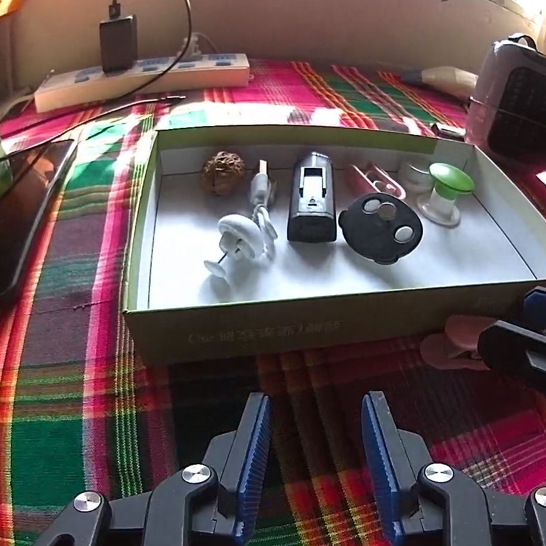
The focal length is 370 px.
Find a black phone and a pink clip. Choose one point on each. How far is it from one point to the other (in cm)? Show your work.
Black phone: pixel (2, 236), depth ≈ 16.1 cm
Pink clip: pixel (373, 179), depth ≈ 23.4 cm
Gap in the image plane ≈ 23.4 cm
Depth gap = 23.4 − 16.1 = 7.3 cm
Straight-line distance = √(gap in the image plane² + depth gap²) = √(23.4² + 7.3²) = 24.5 cm
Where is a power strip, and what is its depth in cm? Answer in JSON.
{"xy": [88, 85], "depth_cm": 29.1}
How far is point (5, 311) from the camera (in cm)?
14.1
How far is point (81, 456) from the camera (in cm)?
11.3
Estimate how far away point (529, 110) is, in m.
0.273
